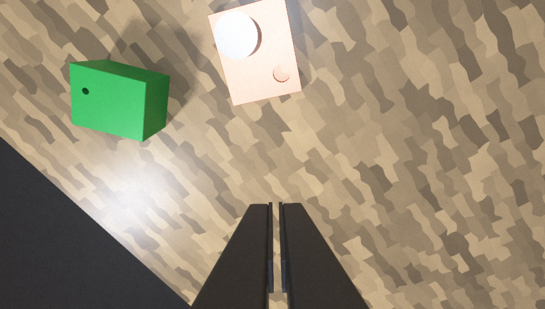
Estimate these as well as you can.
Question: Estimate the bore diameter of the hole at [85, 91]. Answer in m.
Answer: 0.006

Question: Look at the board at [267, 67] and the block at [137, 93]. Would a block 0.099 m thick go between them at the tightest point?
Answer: no

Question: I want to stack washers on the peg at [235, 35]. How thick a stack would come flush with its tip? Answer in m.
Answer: 0.033

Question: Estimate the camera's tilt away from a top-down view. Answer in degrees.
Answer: 23

